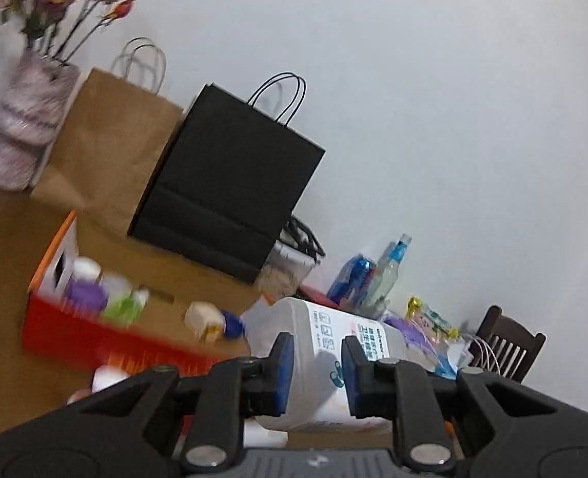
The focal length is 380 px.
Q: Is the point at (488, 201) further away from the camera than the point at (193, 103)? (yes/no)
A: yes
Q: How far would I have to move to get from the point at (488, 201) to the point at (546, 334) in a straight line?
A: about 84.3 cm
Q: Find the distance between the point at (485, 300) and the point at (193, 103).
A: about 108.8 cm
Q: How much distance separates the camera from the point at (546, 334)?
A: about 139.5 cm
Q: Check whether the distance from the camera to the point at (173, 277) exceeds 30 cm. (yes/no)
A: yes
Q: Compute the depth of the point at (509, 279) in camera coordinates.
A: about 118.8 cm
Q: Say whether the point at (485, 300) sits closer to the lens than the point at (496, 100) does. (yes/no)
A: no
